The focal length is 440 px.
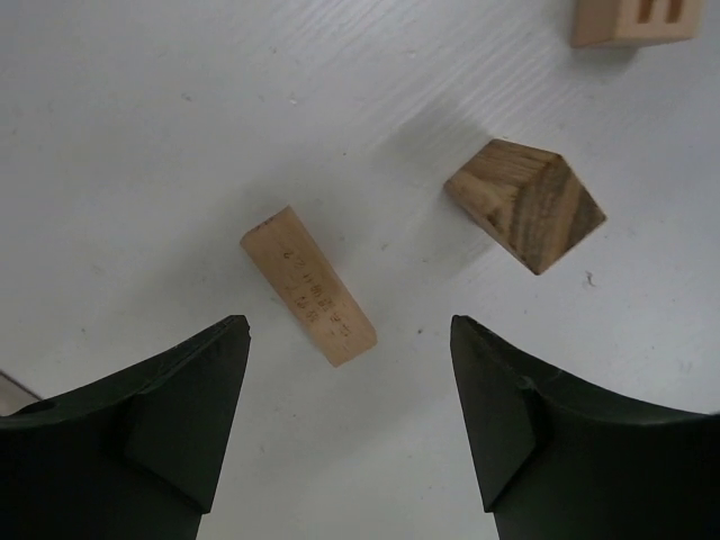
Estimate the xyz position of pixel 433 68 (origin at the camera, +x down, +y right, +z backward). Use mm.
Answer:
(-84, 28, -176)

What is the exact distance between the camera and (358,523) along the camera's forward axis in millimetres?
269

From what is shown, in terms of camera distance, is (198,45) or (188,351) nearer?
(188,351)

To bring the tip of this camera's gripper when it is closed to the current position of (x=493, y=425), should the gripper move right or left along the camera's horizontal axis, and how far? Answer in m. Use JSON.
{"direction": "right", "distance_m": 0.036}

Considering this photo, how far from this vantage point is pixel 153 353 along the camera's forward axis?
8.48 inches

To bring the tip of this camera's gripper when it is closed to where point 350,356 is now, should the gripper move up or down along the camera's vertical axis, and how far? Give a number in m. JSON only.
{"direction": "down", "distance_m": 0.021}

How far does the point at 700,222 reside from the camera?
0.686 ft

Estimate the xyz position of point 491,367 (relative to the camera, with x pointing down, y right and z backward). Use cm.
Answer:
(2.1, 3.0, -10.3)

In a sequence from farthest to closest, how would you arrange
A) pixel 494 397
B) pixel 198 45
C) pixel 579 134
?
1. pixel 579 134
2. pixel 198 45
3. pixel 494 397

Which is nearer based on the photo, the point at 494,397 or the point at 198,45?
the point at 494,397

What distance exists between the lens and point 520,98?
0.598 ft

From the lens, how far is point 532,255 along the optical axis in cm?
14.6

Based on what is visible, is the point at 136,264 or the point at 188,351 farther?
the point at 136,264

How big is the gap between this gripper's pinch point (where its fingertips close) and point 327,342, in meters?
0.057

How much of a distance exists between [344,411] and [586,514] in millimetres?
181

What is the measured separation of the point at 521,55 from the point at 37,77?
0.189 meters

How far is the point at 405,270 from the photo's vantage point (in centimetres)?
20.8

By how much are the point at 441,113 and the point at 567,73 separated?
0.178 ft

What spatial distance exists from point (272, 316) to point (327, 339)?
30mm

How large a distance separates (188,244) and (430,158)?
0.113 meters

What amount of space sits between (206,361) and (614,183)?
18.8 cm

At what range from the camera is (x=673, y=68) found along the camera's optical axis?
0.182 metres

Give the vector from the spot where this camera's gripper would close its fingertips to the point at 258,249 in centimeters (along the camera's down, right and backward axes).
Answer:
(-2.8, -3.8, -3.6)

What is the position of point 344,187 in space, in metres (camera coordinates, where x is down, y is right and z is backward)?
(-0.039, -0.008, -0.191)

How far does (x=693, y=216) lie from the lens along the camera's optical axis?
0.207 meters

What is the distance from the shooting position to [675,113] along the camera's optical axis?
0.619 feet

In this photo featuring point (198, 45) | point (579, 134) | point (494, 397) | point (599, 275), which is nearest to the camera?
point (494, 397)
